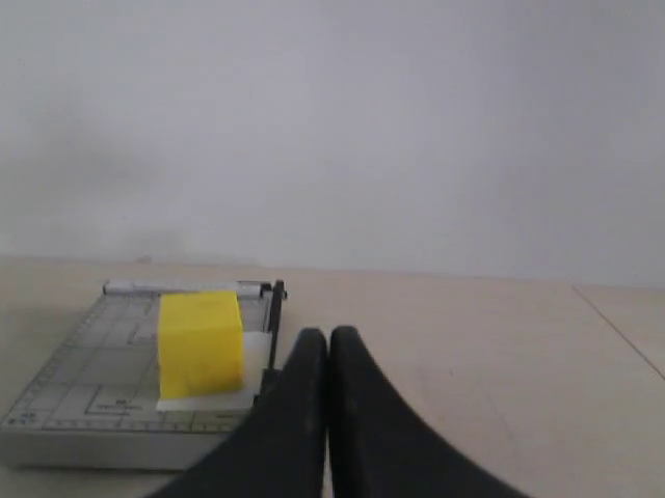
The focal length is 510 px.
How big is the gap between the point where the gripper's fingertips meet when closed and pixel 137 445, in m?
0.299

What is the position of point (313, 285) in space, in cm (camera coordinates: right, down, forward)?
(-2.2, 7.7, 67.1)

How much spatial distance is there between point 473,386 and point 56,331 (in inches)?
16.68

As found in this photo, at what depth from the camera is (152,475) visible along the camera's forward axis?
1.212 feet

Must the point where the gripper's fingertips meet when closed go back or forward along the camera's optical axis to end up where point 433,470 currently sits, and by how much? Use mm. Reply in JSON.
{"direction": "back", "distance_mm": 55}

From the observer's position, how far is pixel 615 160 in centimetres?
65.7

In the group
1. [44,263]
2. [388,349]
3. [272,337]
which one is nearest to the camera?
[272,337]

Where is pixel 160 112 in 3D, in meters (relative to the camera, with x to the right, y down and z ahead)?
(-0.209, -0.142, 0.634)

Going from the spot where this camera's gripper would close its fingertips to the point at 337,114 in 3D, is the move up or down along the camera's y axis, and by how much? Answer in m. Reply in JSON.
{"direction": "up", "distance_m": 0.172}

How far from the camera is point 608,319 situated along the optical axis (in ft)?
2.080

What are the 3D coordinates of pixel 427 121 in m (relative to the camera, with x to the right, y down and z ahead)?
(0.121, -0.132, 0.638)

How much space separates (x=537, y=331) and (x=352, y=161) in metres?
0.300

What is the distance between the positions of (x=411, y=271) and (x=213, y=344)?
391 millimetres

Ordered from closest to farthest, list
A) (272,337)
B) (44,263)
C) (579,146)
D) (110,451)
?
(110,451) → (272,337) → (579,146) → (44,263)

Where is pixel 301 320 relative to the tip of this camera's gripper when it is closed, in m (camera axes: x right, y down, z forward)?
(-0.032, 0.074, 0.466)

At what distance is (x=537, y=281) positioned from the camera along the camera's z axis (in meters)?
0.724

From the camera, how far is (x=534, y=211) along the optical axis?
68.4cm

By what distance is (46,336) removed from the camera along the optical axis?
52.6 cm

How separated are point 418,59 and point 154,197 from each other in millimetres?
378

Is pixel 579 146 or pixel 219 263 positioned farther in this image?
pixel 219 263

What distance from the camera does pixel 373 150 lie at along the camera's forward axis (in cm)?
65.2

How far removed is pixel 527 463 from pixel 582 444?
0.059 metres

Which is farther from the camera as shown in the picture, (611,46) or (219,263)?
(219,263)

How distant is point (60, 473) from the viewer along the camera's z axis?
1.198 feet

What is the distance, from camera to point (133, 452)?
1.187 feet

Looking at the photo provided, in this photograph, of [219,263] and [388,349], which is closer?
[388,349]

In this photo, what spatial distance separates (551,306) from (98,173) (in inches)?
23.77
